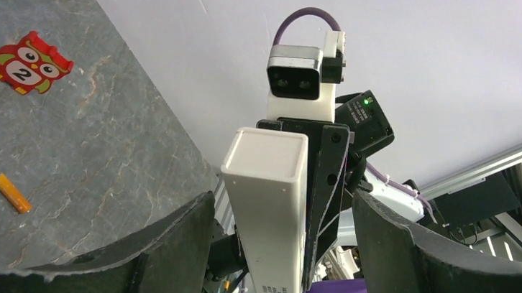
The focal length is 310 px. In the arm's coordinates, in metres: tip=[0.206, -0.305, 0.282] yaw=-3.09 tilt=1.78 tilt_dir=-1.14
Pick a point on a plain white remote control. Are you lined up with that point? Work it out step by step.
Plain white remote control: at (266, 225)
Where the gripper would land, going straight down: below the image
Gap right in the image ≈ -0.003 m
Gap up in the image ≈ -0.019 m, ignoring height (the point only appears above the landing spot because of the viewpoint)
Image right, in the arm's axes = (cos(yaw), sin(yaw)) = (cos(-3.09), sin(-3.09)) = (-0.999, -0.052)
Image up, in the arm's axes = (-sin(yaw), cos(yaw)) = (0.052, -0.999)
Move = gap right × image right + gap up × image up = -0.003 × (-0.999, -0.052) + (-0.019) × (0.052, -0.999) = (0.002, 0.019) m
Target = tip + move = (0.206, -0.305) + (0.002, 0.019) = (0.208, -0.286) m
Length of the move = √(0.002² + 0.019²) = 0.019 m
Lined up (within 0.02 m)? 0.019 < 0.02, so yes
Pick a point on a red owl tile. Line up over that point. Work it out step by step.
Red owl tile: at (30, 62)
Where the gripper would land, going straight down: below the image
Gap right in the image ≈ -0.170 m
Gap up in the image ≈ 0.224 m
Image right, in the arm's axes = (cos(yaw), sin(yaw)) = (cos(-3.09), sin(-3.09)) = (-0.999, -0.052)
Image up, in the arm's axes = (-sin(yaw), cos(yaw)) = (0.052, -0.999)
Move = gap right × image right + gap up × image up = -0.170 × (-0.999, -0.052) + 0.224 × (0.052, -0.999) = (0.181, -0.215) m
Target = tip + move = (0.206, -0.305) + (0.181, -0.215) = (0.387, -0.520) m
Length of the move = √(0.181² + (-0.215)²) = 0.281 m
Already lined up (within 0.02 m)? 0.281 ≥ 0.02, so no
